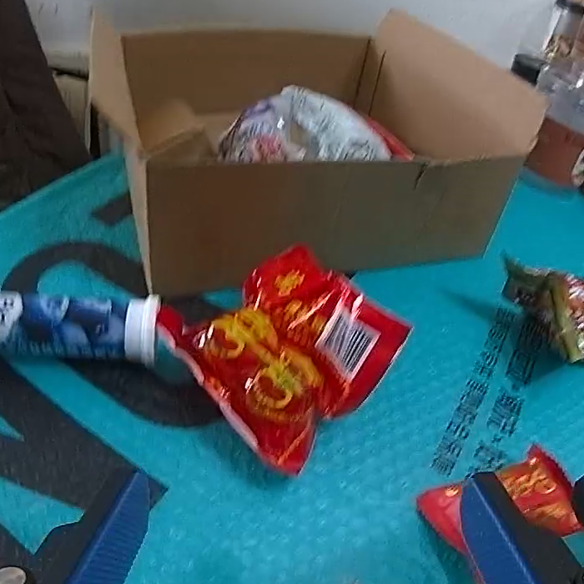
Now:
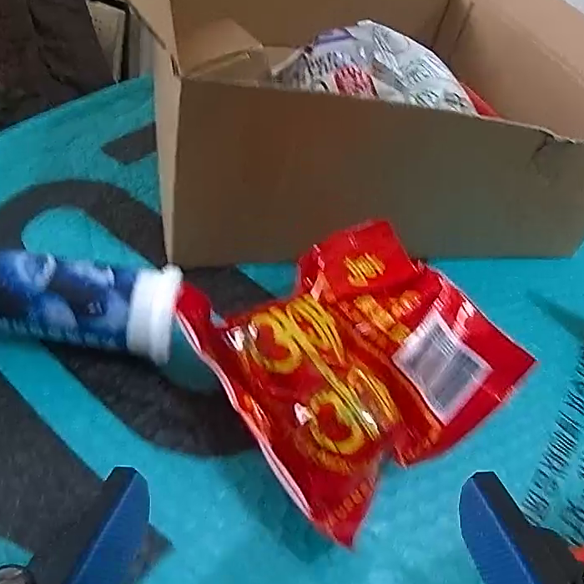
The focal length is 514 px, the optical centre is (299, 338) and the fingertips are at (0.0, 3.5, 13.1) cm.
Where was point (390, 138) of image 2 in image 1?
[301, 187]
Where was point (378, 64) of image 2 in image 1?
[298, 125]
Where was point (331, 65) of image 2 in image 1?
[253, 136]
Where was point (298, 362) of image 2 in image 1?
[242, 349]
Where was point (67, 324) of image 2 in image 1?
[82, 343]
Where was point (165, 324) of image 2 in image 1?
[150, 336]
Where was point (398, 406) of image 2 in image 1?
[320, 374]
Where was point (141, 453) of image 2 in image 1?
[142, 429]
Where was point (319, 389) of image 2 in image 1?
[260, 367]
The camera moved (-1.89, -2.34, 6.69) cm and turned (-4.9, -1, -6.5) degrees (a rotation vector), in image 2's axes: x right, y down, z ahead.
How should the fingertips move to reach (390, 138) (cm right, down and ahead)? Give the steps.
Same point in image 1: (301, 187)
Lens distortion: too large to triangulate
Depth ≈ 16.9 cm
Right of the camera ≈ 3.2 cm
Down from the camera ≈ -7.0 cm
Offset = (right, down, depth) - fingertips = (3.2, -7.0, 16.9) - (0.0, 3.5, 13.1) = (3.2, -10.5, 3.8) cm
Would the fingertips close on that exact spot? no
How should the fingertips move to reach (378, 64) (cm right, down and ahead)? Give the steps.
Same point in image 1: (298, 125)
Lens distortion: too large to triangulate
Depth ≈ 23.4 cm
Right of the camera ≈ 4.0 cm
Down from the camera ≈ -14.0 cm
Offset = (right, down, depth) - fingertips = (4.0, -14.0, 23.4) - (0.0, 3.5, 13.1) = (4.0, -17.5, 10.3) cm
Would the fingertips close on that exact spot? no
